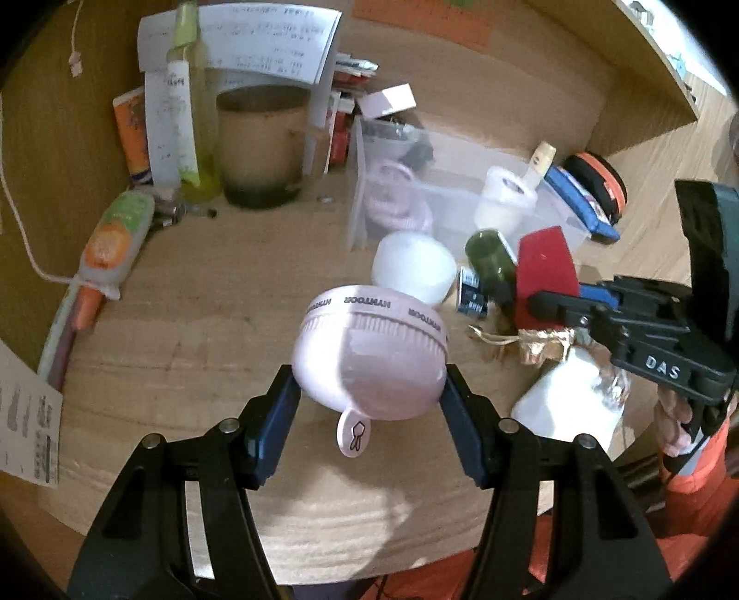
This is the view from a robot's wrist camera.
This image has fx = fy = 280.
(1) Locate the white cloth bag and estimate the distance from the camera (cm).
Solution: <568, 406>, 15cm
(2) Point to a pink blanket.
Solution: This image doesn't seem to have a pink blanket in it.
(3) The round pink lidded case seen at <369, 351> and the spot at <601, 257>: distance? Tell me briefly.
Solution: Around 50cm.
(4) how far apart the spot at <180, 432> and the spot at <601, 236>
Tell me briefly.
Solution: Just about 69cm.
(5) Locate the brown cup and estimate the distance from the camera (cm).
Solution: <258, 143>, 20cm
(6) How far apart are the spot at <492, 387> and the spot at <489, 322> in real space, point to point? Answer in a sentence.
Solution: The distance is about 6cm.
